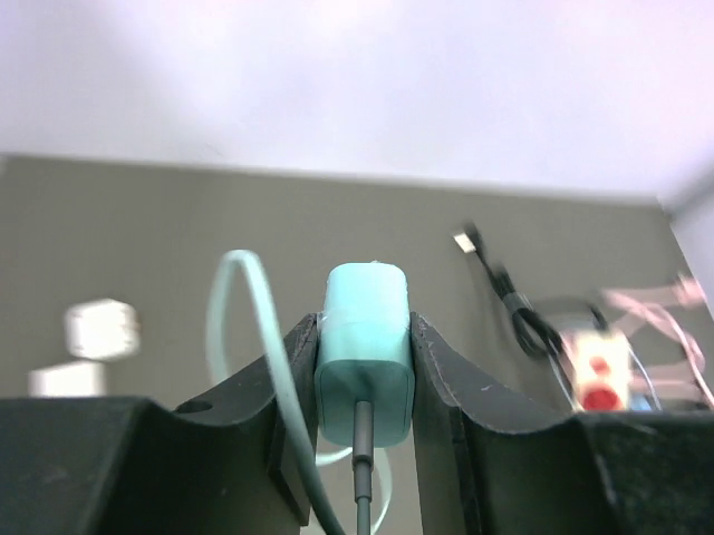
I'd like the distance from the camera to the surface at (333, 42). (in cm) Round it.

49 centimeters from the camera.

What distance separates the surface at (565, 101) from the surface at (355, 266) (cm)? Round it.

Around 58 centimeters, point to point.

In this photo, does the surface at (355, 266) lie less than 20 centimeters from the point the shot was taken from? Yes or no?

yes

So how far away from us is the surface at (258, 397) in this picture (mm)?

Its depth is about 81 millimeters.

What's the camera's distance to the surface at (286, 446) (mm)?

I'd say 83 millimeters.

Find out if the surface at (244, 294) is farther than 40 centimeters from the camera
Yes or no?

yes

